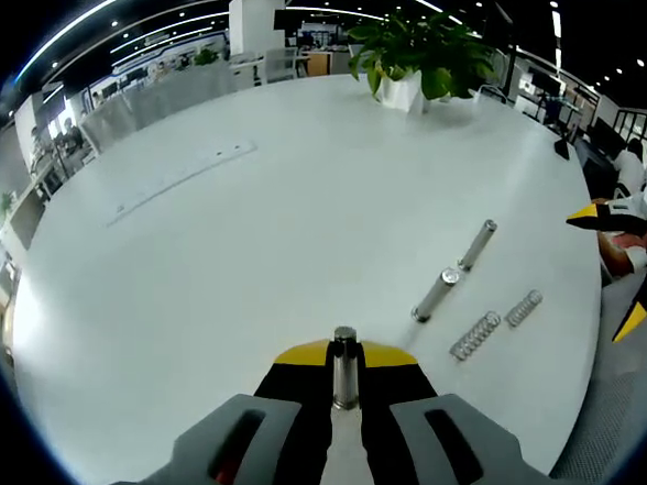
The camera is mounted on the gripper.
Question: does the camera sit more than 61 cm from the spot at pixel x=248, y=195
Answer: No.

